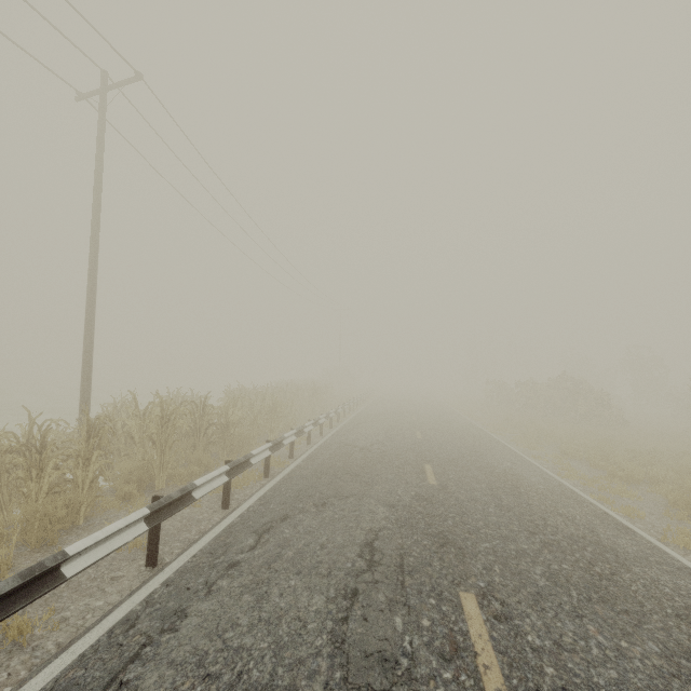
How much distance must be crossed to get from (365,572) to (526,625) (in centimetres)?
180

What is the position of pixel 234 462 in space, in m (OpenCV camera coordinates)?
(-2.04, 2.16, 6.37)

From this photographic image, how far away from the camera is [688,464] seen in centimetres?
1157

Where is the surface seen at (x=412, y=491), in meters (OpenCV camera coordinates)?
(1.46, 3.16, 7.46)

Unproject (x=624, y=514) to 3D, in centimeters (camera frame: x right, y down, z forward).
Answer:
(600, 364, 743)

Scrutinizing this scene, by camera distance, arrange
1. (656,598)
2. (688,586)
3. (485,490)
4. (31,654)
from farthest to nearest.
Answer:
(485,490)
(688,586)
(656,598)
(31,654)

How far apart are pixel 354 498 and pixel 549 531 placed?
3.46 meters

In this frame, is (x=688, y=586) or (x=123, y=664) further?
(x=688, y=586)

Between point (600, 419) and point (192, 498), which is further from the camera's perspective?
point (600, 419)

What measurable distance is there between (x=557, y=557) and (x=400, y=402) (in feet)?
87.9

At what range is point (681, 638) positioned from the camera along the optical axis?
357 cm

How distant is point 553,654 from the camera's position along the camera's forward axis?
3203 millimetres

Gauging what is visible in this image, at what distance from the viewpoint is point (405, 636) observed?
332cm

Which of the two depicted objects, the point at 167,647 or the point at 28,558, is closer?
the point at 167,647

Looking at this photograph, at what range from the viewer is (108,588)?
414 cm

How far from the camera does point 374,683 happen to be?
9.18 ft

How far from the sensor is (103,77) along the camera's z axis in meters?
11.5

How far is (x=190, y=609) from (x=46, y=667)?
3.75ft

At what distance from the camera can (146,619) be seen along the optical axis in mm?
3484

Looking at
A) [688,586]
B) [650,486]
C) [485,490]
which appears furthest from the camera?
[650,486]

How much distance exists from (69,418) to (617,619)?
2172 centimetres
